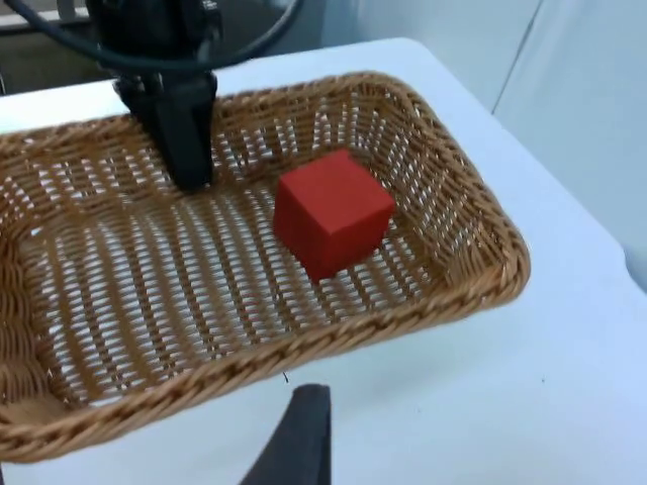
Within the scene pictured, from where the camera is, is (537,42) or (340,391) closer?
(340,391)

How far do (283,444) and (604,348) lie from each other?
0.637m

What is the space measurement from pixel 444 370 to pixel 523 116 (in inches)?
16.41

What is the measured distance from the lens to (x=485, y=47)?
866mm

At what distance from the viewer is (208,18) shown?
358 millimetres

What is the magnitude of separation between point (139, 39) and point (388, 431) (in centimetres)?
38.1

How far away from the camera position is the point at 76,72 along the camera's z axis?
79.05 inches

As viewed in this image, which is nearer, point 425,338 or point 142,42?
point 142,42

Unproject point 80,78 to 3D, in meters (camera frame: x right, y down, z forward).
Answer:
(-0.775, -0.584, 1.994)

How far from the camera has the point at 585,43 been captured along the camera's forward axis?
0.718 metres

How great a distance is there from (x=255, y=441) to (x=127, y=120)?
0.280 meters

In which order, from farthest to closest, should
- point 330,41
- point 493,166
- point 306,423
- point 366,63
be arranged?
point 330,41 → point 366,63 → point 493,166 → point 306,423

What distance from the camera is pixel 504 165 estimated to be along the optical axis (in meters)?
0.820

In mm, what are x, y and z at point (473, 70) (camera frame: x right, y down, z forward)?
(219, -276, 901)

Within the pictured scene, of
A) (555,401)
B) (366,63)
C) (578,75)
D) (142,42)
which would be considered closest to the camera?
(142,42)

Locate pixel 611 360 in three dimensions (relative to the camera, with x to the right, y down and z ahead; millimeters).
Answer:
(297, 103, 640)

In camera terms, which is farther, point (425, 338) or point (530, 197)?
point (530, 197)

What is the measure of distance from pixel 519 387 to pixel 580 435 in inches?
2.66

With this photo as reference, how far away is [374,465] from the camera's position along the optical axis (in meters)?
0.527

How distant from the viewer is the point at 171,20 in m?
0.337

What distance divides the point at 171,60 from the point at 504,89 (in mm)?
626

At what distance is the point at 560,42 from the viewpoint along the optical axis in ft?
2.460

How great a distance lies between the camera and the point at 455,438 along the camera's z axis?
21.87 inches
